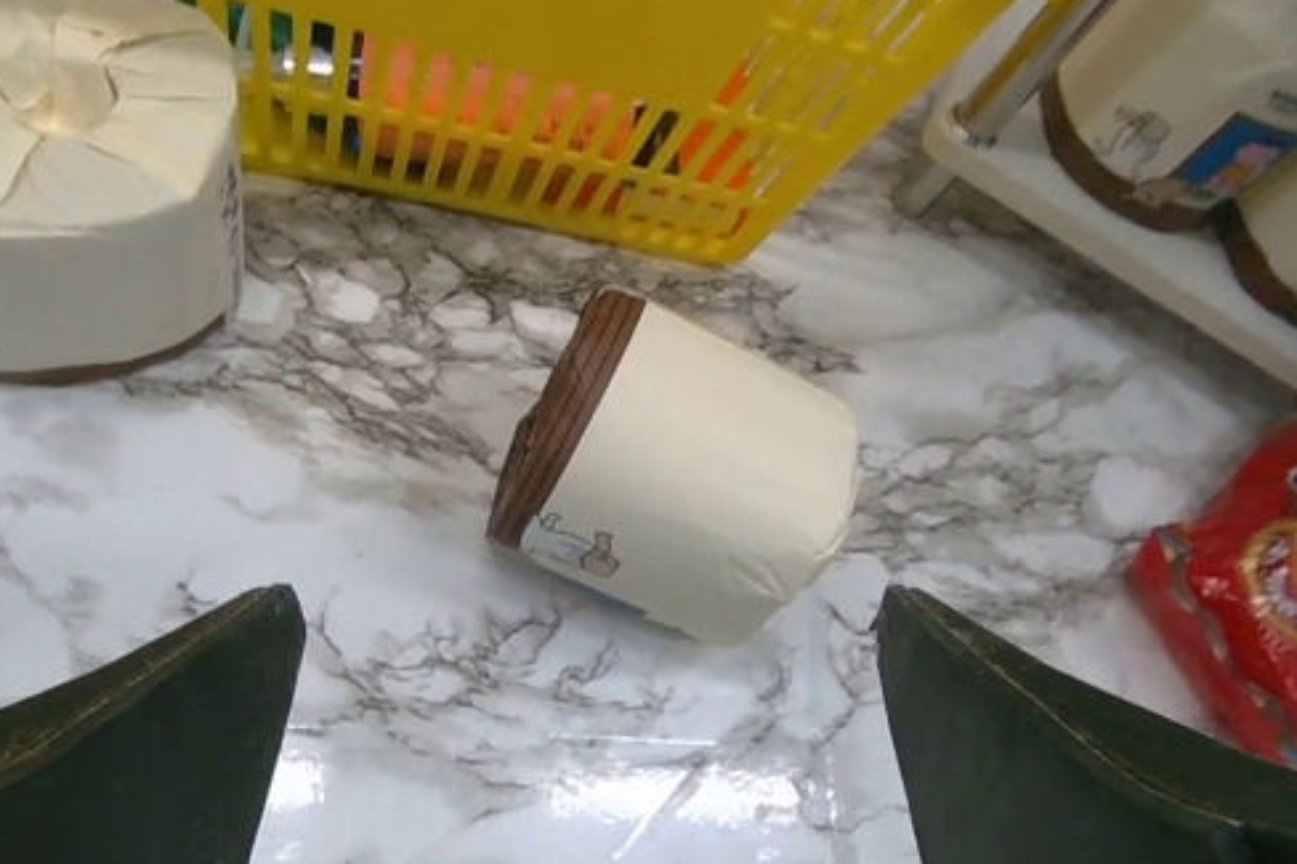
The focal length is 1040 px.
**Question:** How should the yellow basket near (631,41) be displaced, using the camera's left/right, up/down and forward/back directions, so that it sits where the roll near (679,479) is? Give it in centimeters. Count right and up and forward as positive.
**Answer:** 1.6, -16.0, -2.6

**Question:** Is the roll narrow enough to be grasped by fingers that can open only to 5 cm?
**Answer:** no

